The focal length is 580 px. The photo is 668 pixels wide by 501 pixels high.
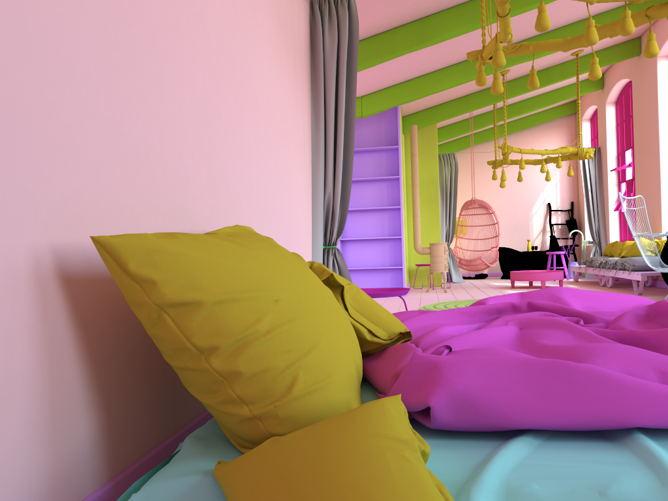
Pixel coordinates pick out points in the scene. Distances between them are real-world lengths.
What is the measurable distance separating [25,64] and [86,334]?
65cm

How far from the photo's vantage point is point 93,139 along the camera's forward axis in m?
1.53

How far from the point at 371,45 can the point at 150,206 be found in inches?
196

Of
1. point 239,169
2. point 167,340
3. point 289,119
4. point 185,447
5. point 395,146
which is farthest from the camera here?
point 395,146

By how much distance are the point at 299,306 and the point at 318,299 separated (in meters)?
0.13

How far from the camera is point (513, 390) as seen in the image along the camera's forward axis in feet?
4.67

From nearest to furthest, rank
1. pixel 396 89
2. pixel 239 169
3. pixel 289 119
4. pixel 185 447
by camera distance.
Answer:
pixel 185 447
pixel 239 169
pixel 289 119
pixel 396 89

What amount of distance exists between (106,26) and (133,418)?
43.9 inches

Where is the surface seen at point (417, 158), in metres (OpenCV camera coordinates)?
(1.40, -1.65, 9.71)

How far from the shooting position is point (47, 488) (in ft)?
4.28

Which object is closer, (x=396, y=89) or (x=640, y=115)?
(x=396, y=89)

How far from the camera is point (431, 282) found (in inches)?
437

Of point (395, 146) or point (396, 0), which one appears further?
point (395, 146)

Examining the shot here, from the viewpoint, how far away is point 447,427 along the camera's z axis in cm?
144

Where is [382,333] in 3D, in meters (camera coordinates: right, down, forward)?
(0.18, 0.28, 2.16)

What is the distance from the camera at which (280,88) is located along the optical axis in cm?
358

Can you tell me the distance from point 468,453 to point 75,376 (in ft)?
3.17

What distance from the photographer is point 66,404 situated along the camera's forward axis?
1.38m

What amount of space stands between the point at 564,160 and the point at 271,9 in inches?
296

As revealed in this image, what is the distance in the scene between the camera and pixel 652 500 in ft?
3.74

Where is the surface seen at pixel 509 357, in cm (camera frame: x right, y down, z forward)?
(45, 26, 148)

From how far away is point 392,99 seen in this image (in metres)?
8.21

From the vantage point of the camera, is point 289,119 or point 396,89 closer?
point 289,119
